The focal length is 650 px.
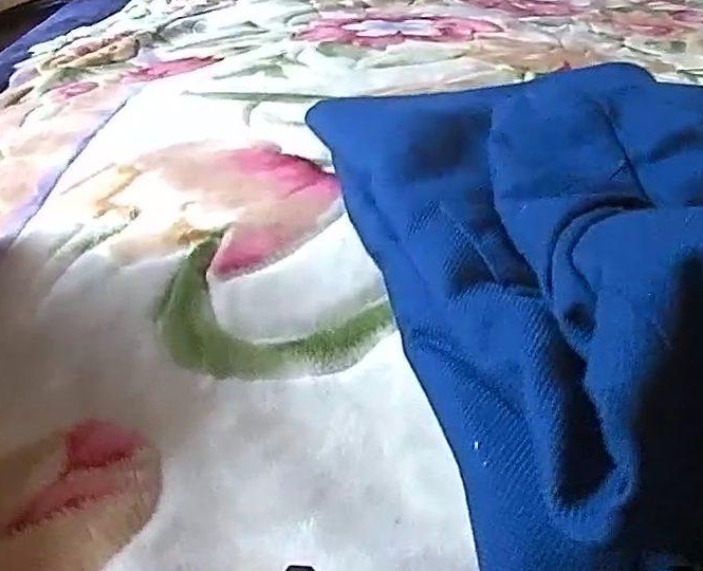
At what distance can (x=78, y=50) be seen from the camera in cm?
60.5

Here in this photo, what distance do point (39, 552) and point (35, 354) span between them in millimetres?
92

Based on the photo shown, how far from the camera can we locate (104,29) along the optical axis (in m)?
0.694

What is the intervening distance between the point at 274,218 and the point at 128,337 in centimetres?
8.7

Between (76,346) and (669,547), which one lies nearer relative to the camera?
(669,547)

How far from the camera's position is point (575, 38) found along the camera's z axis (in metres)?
0.647

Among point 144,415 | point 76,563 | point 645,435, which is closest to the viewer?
point 645,435

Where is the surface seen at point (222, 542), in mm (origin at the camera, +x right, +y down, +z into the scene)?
(-32, 57, 140)

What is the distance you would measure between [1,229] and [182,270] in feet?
0.408

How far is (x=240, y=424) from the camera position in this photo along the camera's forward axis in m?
0.181

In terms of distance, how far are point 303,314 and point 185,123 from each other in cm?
22.2

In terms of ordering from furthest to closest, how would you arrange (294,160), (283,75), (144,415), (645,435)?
1. (283,75)
2. (294,160)
3. (144,415)
4. (645,435)

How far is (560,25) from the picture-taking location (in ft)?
2.305

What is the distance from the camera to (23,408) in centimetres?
18.7

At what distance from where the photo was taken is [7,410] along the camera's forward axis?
187 millimetres

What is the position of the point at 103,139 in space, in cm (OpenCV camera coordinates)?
(-15.8, -9.6, 38.6)

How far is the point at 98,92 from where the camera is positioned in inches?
18.82

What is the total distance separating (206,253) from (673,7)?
1039 millimetres

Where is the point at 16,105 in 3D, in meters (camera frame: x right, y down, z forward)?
(-0.276, -0.156, 0.469)

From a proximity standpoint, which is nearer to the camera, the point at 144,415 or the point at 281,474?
the point at 281,474

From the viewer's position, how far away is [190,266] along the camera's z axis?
9.86 inches

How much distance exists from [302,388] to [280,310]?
0.040 m

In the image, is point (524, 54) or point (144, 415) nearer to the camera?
point (144, 415)
